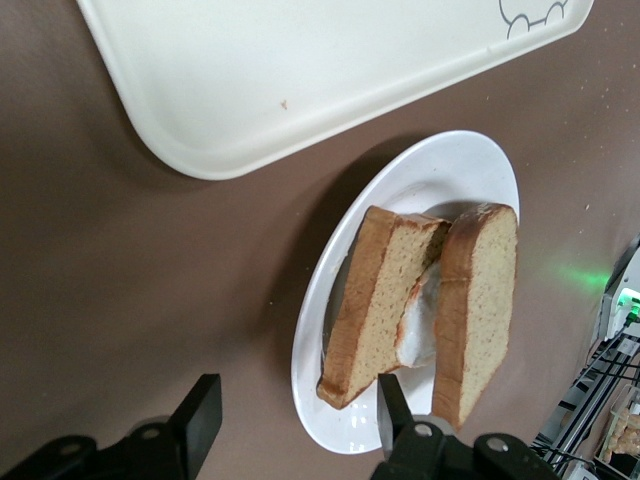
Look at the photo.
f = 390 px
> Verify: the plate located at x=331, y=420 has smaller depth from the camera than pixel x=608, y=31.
yep
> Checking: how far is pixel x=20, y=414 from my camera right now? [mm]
About 147 mm from the camera.
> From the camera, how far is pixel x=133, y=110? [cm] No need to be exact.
Somewhere near 13 cm.
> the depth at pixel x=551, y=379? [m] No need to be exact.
That's 0.67 m.
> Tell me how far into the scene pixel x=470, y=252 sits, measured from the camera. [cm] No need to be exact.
It's 22 cm away.
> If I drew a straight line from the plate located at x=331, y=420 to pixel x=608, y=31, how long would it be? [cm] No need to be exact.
Somewhere around 44 cm.
